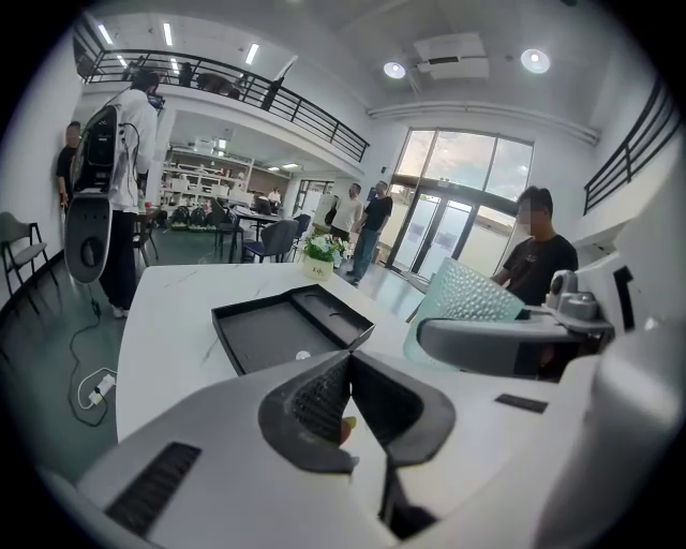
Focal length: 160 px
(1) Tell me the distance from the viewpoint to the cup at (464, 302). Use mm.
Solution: Looks like 91 mm.
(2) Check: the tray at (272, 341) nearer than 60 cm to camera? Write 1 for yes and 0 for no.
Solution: 1
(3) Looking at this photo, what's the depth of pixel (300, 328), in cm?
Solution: 34.4 cm from the camera.
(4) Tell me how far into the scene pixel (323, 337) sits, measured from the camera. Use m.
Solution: 0.343 m or so.
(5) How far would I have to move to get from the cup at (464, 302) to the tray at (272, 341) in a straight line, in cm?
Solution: roughly 31.2 cm
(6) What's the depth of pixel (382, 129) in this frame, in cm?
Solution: It's about 404.3 cm away.
